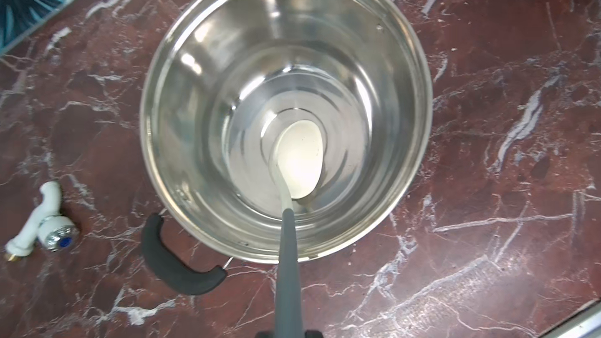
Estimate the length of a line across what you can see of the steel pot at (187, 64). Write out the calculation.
Physical span: about 25.9 cm
Edge pixels: (140, 112), (431, 112)
Apparent span = 431 - 140 = 291 px
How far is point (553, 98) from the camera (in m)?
0.326
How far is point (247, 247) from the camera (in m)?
0.243
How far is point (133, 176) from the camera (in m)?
0.390
